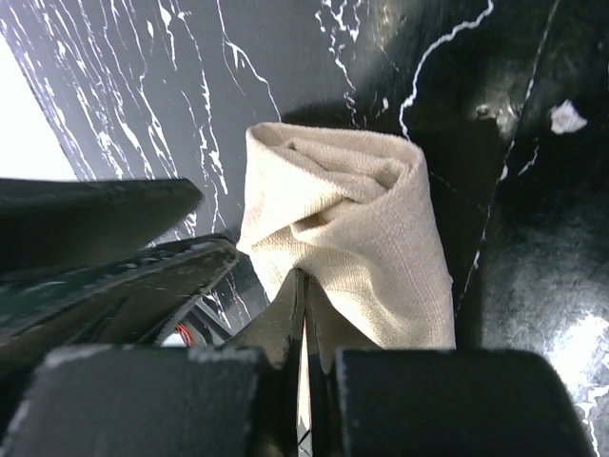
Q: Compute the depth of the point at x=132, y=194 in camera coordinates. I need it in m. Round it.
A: Roughly 0.12 meters from the viewpoint.
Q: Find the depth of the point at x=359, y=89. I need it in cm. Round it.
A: 11 centimeters, roughly.
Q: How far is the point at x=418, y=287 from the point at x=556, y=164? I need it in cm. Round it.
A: It comes to 4 centimeters.
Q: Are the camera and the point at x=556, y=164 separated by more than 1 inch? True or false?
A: true
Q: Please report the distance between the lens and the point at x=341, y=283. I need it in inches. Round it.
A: It's 5 inches away.
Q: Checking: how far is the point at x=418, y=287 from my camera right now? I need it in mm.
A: That's 101 millimeters.
